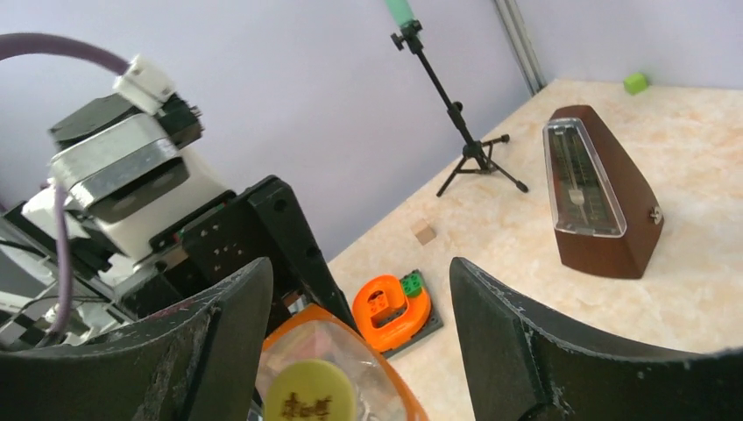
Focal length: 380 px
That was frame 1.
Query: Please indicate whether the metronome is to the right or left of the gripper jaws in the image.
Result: Right
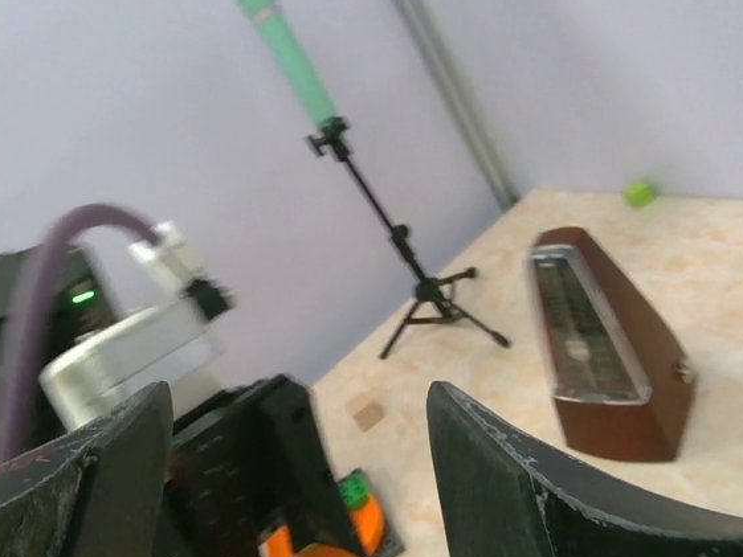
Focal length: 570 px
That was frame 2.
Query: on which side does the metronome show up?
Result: Right
